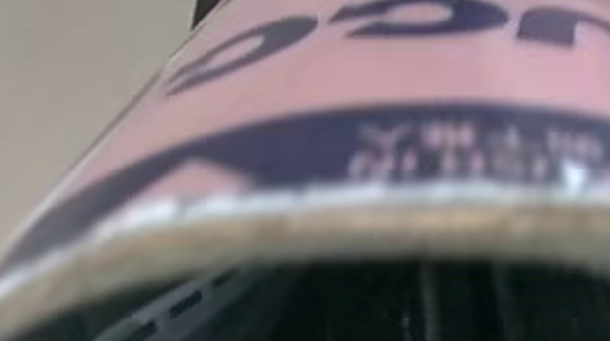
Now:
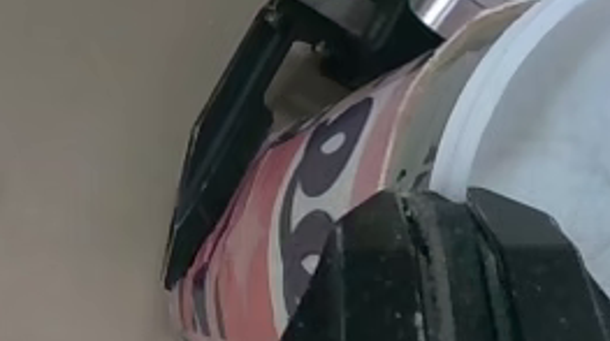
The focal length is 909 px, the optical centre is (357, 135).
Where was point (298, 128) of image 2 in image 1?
moved
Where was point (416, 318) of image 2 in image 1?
on the gripper
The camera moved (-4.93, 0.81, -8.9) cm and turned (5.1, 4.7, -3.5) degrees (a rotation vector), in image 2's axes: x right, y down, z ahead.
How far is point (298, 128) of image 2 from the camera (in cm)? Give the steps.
Same point in image 1: it moved, so can't triangulate
Estimated depth: about 18.7 cm
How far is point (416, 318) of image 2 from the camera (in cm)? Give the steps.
Same point in image 1: it moves with the camera, so can't triangulate
Estimated depth: about 6.9 cm
